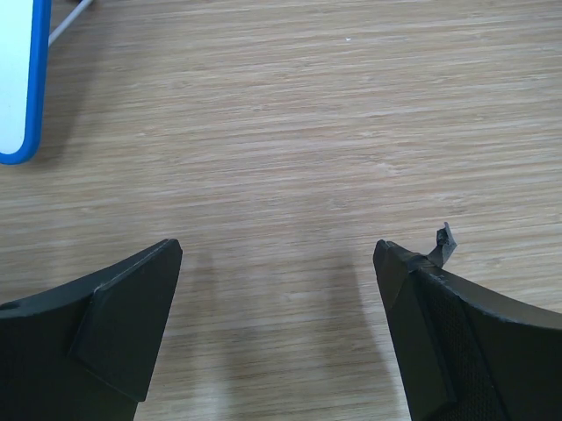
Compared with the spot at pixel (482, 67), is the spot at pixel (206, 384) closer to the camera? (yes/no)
yes
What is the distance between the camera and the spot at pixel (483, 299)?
0.086 m
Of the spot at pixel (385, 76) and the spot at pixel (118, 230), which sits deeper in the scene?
the spot at pixel (385, 76)
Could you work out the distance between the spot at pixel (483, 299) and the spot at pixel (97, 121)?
0.232 m
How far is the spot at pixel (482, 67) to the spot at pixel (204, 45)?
0.197 m
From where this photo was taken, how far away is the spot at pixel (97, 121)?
0.221 m
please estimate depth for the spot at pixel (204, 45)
0.247 m
